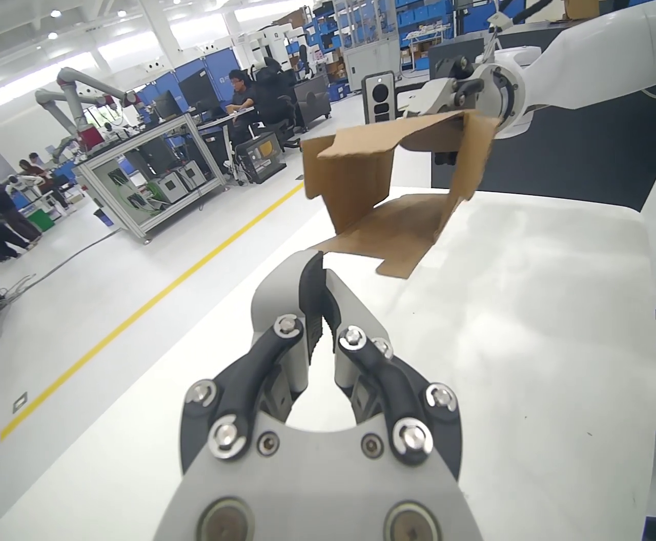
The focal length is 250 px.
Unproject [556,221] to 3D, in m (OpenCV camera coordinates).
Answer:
(0.394, -0.086, 0.382)

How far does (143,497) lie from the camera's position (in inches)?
10.69

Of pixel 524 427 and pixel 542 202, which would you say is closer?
pixel 524 427

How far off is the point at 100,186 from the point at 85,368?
1.641 metres

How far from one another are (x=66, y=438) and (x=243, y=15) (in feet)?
25.124

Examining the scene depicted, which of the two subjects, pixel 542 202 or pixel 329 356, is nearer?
pixel 329 356

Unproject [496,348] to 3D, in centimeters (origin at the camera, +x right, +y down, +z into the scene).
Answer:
(20.8, 8.8, 28.0)

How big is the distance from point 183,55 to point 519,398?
7.144m

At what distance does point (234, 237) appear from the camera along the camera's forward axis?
2.067 m

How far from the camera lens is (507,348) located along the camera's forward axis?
10.85 inches

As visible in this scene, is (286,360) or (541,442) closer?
(286,360)

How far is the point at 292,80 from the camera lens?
3598 mm

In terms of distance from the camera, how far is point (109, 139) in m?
2.294

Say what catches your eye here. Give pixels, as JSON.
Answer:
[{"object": "carton", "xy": [359, 190]}]

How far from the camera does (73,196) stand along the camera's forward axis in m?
4.703

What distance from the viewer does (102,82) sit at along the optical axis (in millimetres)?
2109

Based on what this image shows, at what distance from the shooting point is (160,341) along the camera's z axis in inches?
56.37

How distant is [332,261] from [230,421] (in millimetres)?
429
